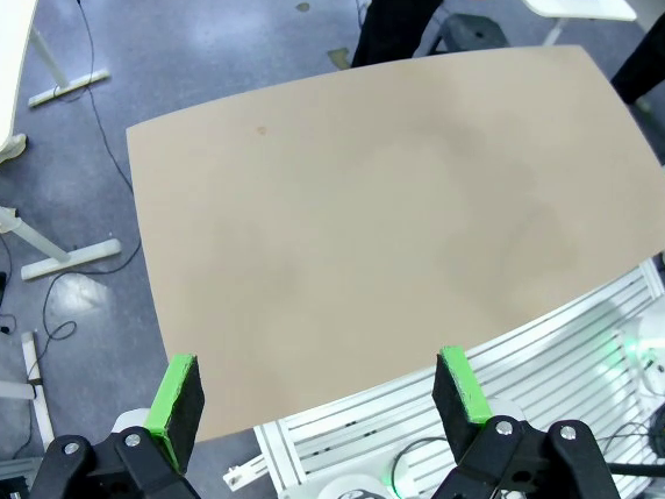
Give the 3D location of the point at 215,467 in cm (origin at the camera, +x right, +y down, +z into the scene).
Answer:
(-41.0, 77.7, 132.7)

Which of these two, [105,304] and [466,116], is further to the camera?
[105,304]

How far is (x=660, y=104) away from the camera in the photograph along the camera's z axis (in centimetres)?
219.3

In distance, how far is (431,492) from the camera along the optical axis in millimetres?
698

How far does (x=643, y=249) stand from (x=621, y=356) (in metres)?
0.259

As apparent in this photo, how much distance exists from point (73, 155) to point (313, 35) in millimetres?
1368

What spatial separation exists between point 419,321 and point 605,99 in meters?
0.808

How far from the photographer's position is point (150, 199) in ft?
2.315

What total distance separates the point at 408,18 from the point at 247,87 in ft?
3.288

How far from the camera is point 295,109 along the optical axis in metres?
0.793

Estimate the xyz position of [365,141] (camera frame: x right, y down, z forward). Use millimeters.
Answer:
(63, -204, 779)

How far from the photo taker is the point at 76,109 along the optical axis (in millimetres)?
1795

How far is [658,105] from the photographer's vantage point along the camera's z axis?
218.2cm

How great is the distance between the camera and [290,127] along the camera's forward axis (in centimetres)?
77.7

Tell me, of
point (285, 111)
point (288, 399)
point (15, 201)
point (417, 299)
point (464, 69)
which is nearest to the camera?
point (288, 399)

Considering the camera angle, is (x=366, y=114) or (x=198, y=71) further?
(x=198, y=71)

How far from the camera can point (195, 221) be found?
0.698m

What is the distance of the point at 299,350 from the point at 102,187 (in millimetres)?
1467

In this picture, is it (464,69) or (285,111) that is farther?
(464,69)

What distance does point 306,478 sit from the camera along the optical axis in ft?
2.277

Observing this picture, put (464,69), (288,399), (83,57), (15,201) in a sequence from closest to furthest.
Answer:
(288,399)
(464,69)
(15,201)
(83,57)

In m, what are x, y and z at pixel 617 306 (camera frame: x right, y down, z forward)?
(0.694, 0.139, 0.854)

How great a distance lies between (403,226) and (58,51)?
2414 mm
